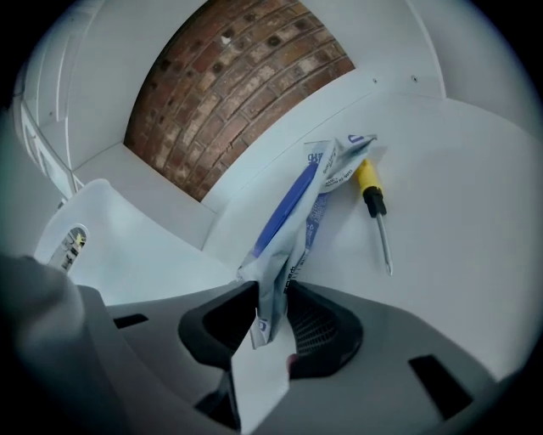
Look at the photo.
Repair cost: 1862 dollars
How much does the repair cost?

1862 dollars

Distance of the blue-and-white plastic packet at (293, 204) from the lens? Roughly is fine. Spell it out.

ten centimetres

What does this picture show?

It shows a wrist-camera view of a gripper at a blue-and-white packet, with a screwdriver nearby on a white surface.

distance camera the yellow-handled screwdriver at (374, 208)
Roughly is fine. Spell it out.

nine centimetres

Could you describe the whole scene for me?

A gripper with black fingertips is at a blue-and-white plastic packet over a white surface. A screwdriver with a yellow and black handle lies beside the packet. Behind them are white panels and a section of brick wall, and a white container sits at the left.

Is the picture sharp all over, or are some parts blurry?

Somewhat soft, with dark corners

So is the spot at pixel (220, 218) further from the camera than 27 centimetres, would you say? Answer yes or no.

yes

